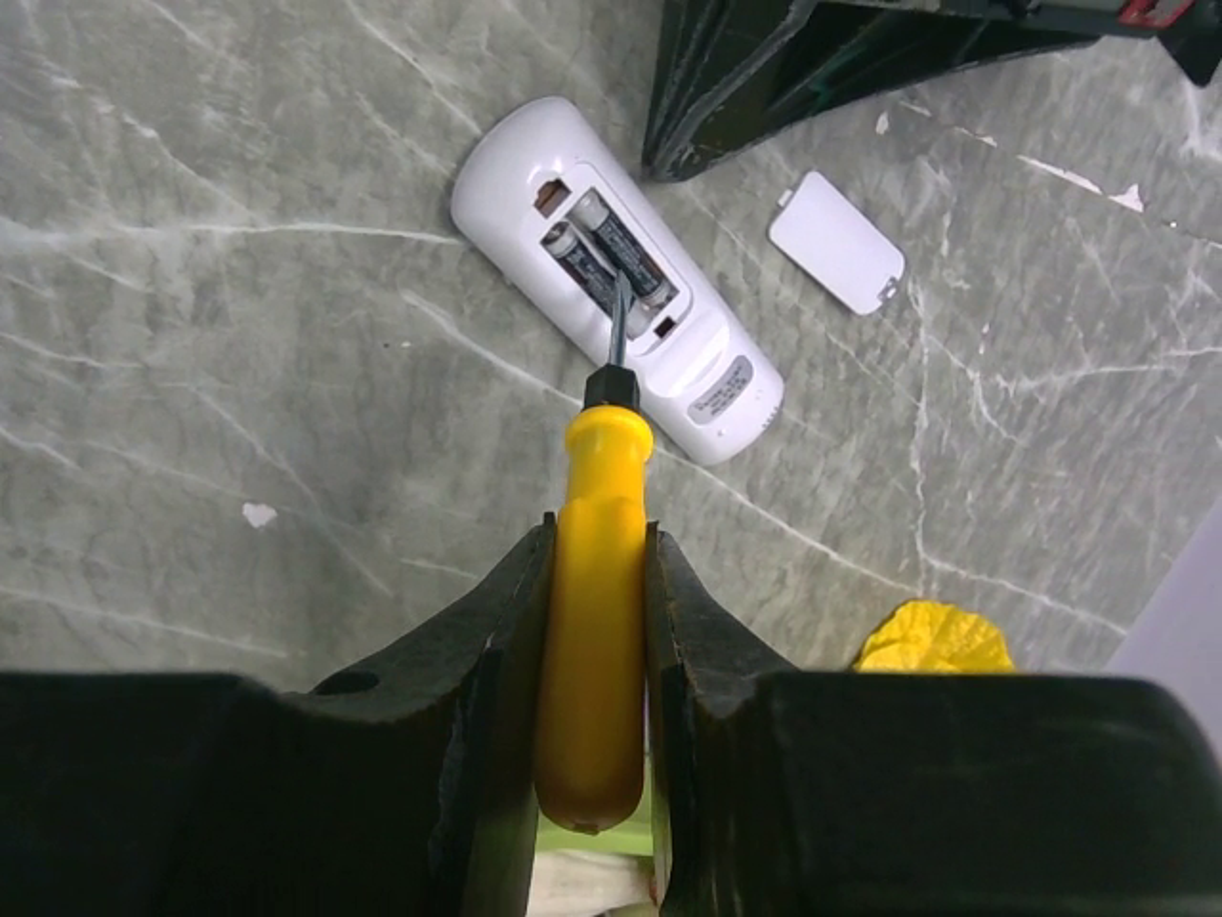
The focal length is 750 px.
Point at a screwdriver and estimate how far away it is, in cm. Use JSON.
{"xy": [592, 679], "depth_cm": 11.4}
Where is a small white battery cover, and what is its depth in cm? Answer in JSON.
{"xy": [821, 230], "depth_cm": 26.7}
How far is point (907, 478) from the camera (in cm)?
36.6
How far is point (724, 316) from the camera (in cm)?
24.8
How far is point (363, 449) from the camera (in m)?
0.23
